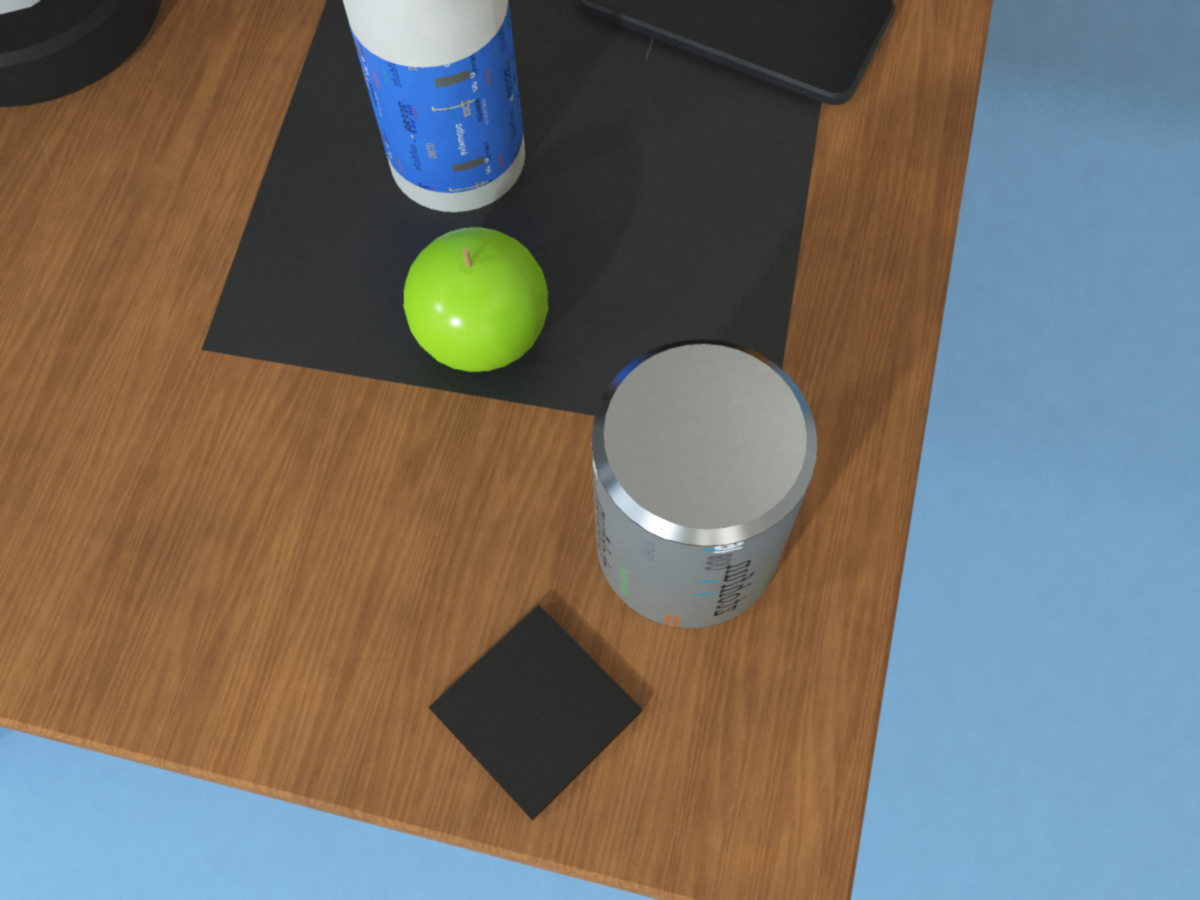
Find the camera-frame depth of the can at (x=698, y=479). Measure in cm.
about 38.9 cm
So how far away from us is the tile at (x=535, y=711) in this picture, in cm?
about 46.6 cm
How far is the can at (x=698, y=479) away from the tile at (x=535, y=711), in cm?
about 13.1 cm
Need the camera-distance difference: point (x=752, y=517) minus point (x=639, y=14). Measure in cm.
about -21.1 cm
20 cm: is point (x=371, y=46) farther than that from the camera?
yes
